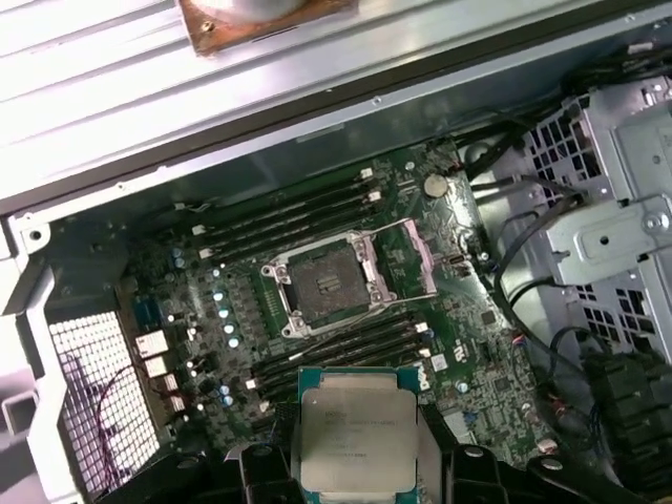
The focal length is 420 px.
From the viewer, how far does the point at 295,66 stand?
0.384 m

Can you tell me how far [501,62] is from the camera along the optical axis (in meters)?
0.211

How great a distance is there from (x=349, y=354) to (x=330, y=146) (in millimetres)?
176

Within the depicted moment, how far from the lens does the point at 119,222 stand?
292 mm

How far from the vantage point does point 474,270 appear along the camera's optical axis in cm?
36.0

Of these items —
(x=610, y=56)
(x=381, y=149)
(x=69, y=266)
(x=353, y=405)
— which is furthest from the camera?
(x=381, y=149)

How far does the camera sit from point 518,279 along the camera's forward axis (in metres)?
0.374

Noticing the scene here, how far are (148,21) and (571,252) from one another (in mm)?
412

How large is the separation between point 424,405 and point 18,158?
0.426 metres

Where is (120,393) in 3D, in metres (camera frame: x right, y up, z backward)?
(-0.150, -0.096, -0.291)

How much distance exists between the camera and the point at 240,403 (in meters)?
0.357

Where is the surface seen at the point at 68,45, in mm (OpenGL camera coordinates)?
(-248, 197, -385)

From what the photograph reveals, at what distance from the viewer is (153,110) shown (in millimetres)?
383

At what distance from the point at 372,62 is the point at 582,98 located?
182mm

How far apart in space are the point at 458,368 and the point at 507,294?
0.080 metres

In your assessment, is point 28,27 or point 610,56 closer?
point 610,56

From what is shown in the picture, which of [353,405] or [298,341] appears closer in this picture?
[353,405]

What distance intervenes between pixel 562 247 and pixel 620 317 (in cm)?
9.5

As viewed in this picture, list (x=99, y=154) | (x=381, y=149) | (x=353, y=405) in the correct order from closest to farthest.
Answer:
(x=353, y=405) → (x=381, y=149) → (x=99, y=154)

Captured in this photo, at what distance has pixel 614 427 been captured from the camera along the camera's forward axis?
0.296m

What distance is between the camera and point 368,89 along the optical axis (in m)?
0.210

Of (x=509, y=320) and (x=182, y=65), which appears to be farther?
(x=182, y=65)

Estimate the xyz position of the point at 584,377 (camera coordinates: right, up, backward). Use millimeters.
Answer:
(206, -100, -339)
